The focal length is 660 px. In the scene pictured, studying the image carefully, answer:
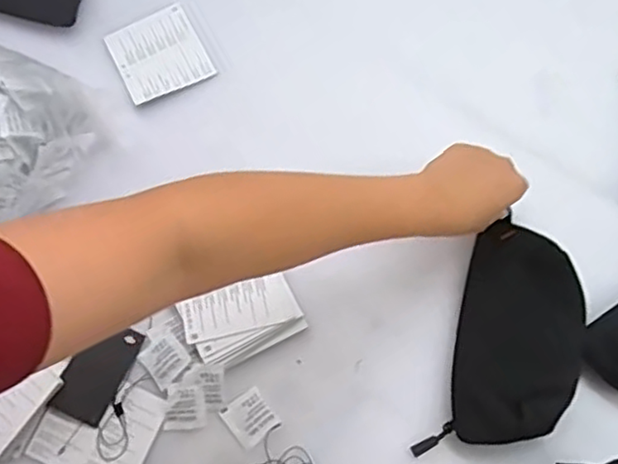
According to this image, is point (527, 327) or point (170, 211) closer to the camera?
point (170, 211)

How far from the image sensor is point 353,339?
0.59m

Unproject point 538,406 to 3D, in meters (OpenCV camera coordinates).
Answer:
(0.186, 0.142, 0.533)

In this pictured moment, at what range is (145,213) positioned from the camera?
0.34 m

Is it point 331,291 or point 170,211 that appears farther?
point 331,291

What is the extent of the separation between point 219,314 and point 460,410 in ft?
0.73

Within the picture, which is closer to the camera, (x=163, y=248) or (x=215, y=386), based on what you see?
(x=163, y=248)

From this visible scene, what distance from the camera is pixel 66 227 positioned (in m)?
0.30

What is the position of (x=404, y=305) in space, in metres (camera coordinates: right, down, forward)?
(0.086, 0.067, 0.595)

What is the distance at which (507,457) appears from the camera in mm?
553

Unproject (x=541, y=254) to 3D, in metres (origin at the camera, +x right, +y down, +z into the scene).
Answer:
(0.207, 0.020, 0.584)

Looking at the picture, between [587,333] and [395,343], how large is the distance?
0.532ft

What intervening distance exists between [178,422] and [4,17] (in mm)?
473

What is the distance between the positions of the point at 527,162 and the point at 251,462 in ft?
1.27

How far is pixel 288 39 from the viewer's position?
674 millimetres

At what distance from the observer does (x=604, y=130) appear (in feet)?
2.14

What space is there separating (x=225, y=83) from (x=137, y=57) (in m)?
0.10

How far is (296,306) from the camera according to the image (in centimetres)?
58.6

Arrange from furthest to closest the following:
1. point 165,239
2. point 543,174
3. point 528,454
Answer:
point 543,174, point 528,454, point 165,239

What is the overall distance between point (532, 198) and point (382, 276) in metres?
0.17

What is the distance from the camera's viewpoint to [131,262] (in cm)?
32.6

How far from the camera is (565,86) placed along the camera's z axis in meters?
0.67

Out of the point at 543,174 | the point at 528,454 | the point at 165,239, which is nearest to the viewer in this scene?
the point at 165,239
